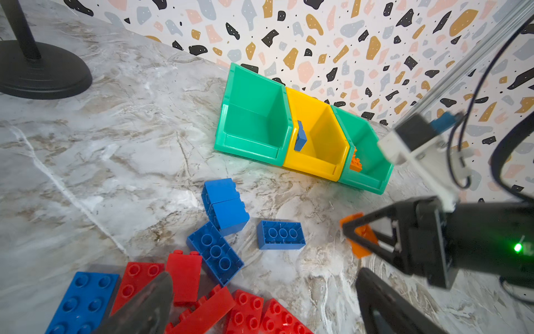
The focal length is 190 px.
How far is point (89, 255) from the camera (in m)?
0.177
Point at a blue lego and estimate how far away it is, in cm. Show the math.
Location: (82, 310)
Edges: (64, 295), (104, 315)
Size in the image = √((104 - 64)² + (315 - 295)²) = 45 px
Actual size ≈ 3.4 cm
Distance = focal length × actual size / size in the image = 190 × 3.4 / 45 = 14.4 cm
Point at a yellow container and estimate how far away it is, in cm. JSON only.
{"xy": [331, 140], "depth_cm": 39.7}
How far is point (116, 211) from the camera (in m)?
0.207
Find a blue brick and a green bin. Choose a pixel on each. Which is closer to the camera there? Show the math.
Blue brick: at (206, 241), depth ≈ 21.3 cm
Green bin: at (254, 129), depth ≈ 39.8 cm
Comparison: 21.3 < 39.8
Closer to the camera: blue brick
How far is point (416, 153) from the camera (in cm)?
17.4
